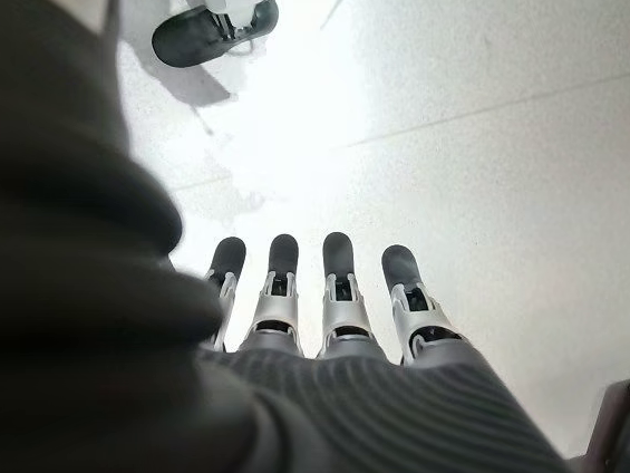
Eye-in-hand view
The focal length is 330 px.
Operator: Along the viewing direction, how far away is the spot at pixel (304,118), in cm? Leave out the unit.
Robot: 54.3
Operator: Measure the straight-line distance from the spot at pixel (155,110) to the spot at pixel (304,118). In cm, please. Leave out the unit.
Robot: 23.5
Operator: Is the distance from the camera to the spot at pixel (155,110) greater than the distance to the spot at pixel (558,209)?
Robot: no
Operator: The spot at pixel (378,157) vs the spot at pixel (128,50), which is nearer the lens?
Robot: spot at pixel (128,50)
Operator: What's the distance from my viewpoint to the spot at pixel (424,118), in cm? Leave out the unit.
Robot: 56.6
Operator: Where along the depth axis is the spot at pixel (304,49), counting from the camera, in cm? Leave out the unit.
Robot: 50.5
